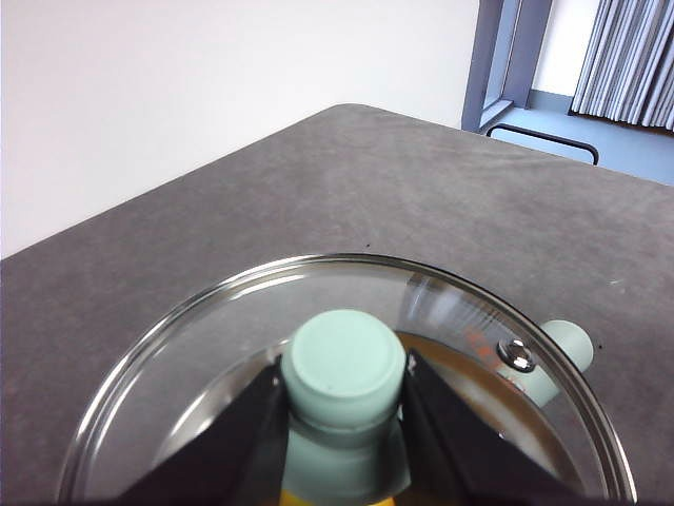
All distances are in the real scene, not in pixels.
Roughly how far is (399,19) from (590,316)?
75.1cm

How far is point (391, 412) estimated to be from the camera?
0.101 metres

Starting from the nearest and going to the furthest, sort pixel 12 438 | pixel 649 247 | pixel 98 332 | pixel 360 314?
pixel 360 314 < pixel 12 438 < pixel 98 332 < pixel 649 247

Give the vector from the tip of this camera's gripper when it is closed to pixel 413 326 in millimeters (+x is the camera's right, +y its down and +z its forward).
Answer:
(25, -2, 60)

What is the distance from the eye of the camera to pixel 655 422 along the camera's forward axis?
1.187 feet

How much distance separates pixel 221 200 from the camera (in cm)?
59.9

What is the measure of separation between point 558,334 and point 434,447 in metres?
0.210

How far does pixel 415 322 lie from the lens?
0.602ft

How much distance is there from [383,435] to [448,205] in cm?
52.9

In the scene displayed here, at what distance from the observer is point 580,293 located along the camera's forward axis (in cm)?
47.9

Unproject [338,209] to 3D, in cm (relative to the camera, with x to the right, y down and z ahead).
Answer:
(-0.8, -5.5, 59.5)

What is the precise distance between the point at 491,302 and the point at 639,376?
296 millimetres

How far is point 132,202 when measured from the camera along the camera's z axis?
59.1 cm

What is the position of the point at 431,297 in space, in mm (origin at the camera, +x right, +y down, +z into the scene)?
(34, 17, 188)

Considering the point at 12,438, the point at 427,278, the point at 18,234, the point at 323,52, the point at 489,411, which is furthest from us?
the point at 323,52

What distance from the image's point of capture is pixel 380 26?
924 millimetres

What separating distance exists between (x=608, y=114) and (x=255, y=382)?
3.315 m

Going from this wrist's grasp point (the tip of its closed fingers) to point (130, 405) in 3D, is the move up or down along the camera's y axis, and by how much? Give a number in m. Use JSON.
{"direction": "down", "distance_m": 0.020}

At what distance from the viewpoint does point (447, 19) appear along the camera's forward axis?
45.00 inches

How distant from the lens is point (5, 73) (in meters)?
0.435

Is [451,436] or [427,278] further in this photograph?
[427,278]

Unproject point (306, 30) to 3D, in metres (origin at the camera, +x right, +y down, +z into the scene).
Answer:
(-0.060, -0.351, 0.755)

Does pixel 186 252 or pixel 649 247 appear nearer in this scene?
pixel 186 252

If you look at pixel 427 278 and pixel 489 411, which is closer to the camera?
pixel 489 411

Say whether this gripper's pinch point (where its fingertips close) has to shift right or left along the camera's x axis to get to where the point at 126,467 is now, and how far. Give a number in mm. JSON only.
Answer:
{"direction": "left", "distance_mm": 66}

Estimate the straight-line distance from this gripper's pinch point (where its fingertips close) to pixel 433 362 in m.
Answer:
0.061
